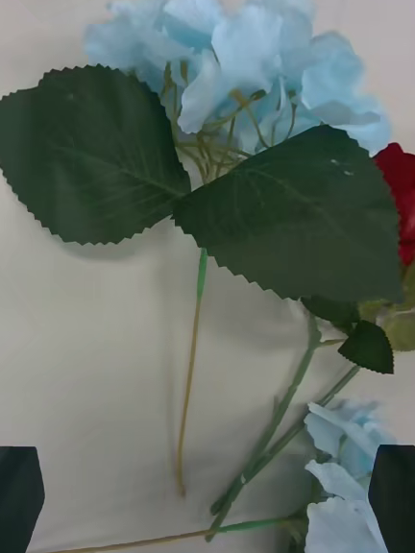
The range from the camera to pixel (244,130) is 178 millimeters.
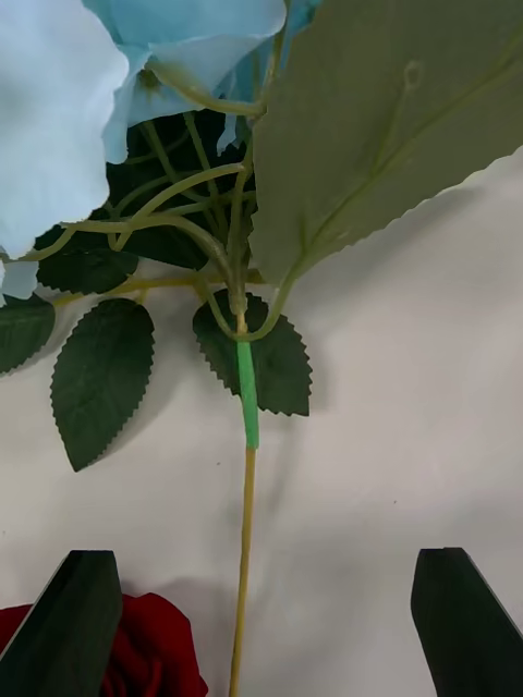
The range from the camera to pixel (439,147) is 103 millimeters.
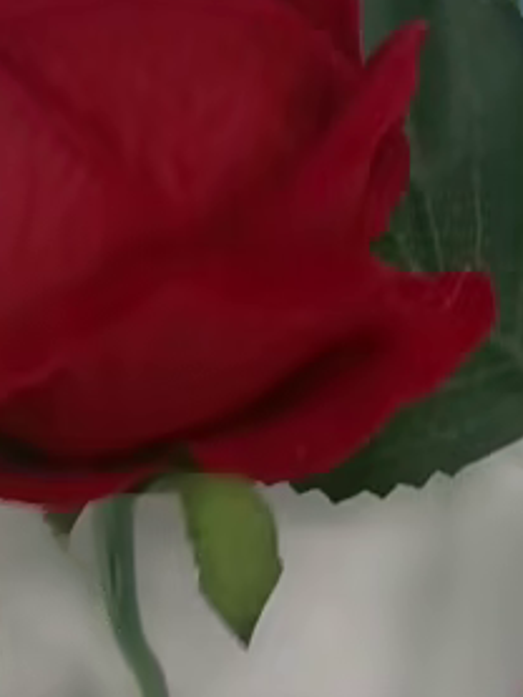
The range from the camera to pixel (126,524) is 172 millimeters.
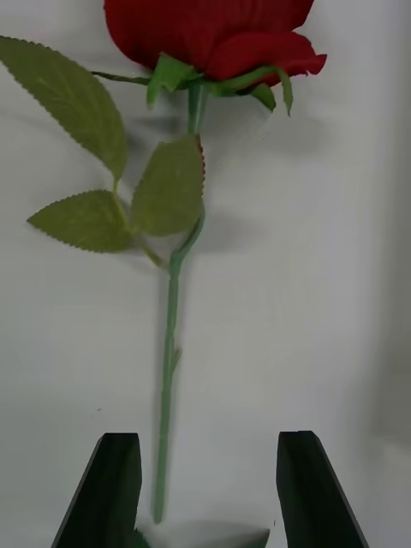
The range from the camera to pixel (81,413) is 197 millimeters.
